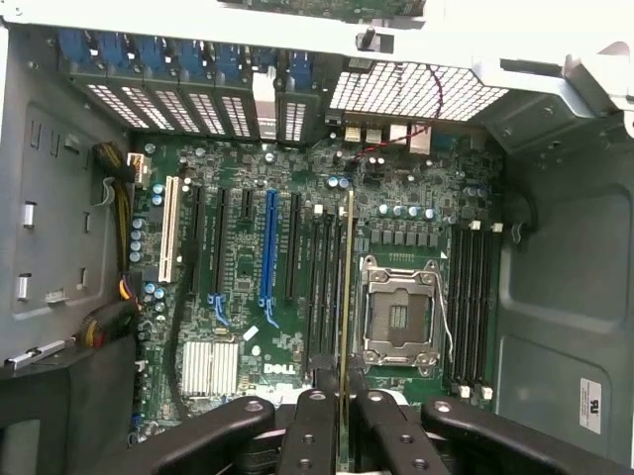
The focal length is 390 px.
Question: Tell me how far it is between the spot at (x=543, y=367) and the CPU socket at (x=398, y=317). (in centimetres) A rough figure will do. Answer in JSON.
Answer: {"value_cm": 11}

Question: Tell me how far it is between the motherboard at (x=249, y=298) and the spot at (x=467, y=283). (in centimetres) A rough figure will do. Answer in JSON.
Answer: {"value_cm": 19}

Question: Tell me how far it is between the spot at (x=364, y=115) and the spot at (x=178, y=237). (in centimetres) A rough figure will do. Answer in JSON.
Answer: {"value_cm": 18}

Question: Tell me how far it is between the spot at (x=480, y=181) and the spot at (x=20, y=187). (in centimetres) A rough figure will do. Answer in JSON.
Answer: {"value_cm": 34}

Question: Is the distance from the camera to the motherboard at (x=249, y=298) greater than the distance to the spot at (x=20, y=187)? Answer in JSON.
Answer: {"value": true}

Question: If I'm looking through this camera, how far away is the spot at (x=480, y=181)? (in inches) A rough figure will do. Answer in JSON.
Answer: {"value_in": 14}

